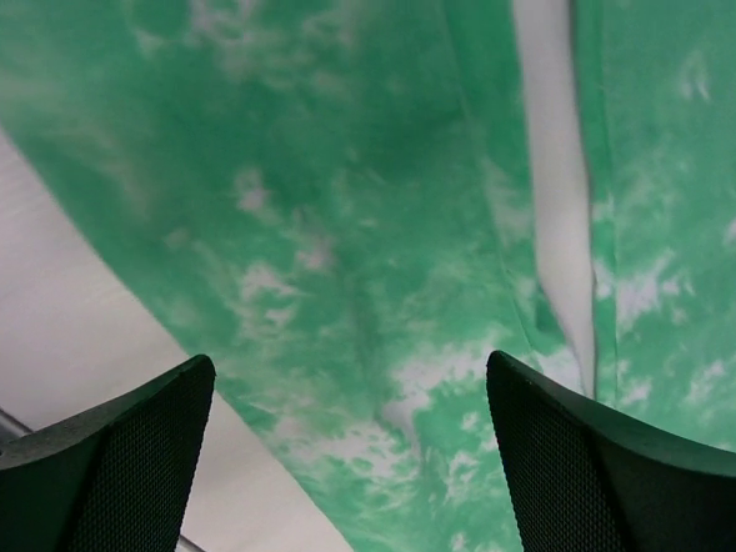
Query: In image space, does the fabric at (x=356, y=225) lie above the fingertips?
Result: yes
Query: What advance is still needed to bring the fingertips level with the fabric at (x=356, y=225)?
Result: approximately 5.6 centimetres
